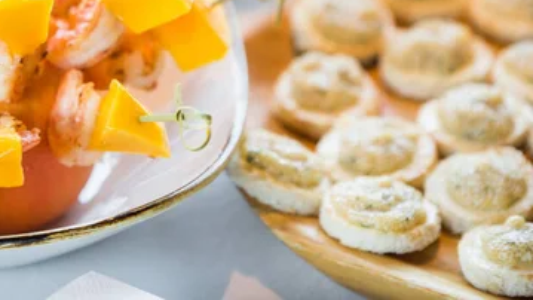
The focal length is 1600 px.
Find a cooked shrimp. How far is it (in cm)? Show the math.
Position in the image: (73, 121)
Edge pixels: (72, 165), (76, 70)
Apparent size = √((76 − 72)² + (165 − 70)²) = 95 px
Real size ≈ 3.1 cm
Distance = focal length × real size ÷ apparent size = 1600 × 3.1 ÷ 95 = 52.2 cm
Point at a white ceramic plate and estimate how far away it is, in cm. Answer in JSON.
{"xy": [106, 184], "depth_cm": 55.6}
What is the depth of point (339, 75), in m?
0.63
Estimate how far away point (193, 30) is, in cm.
54.1
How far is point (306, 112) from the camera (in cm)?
61.8
